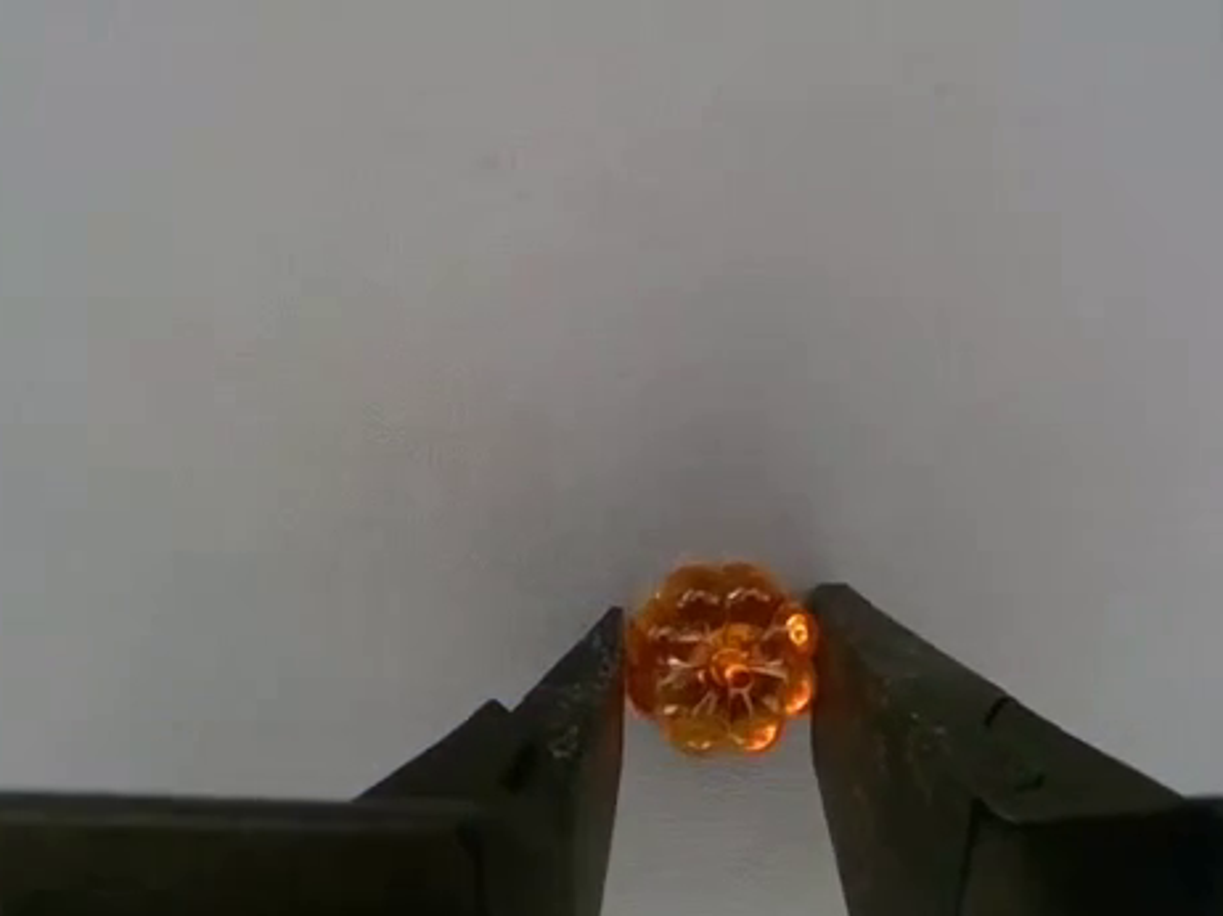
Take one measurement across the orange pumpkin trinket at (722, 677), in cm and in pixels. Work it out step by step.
Actual span ≈ 2.1 cm
Edges: (722, 562), (722, 750)
Span in pixels = 750 - 562 = 188 px
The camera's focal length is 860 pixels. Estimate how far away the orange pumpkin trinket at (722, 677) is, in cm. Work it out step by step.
Depth = focal length × actual span / span in pixels = 860 × 2.1 / 188 = 9.6 cm
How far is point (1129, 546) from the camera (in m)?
0.11
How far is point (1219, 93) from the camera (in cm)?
10.3
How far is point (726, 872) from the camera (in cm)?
10.7
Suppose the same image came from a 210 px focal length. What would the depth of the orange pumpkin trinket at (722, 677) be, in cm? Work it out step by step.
Depth = focal length × actual span / span in pixels = 210 × 2.1 / 188 = 2.3 cm
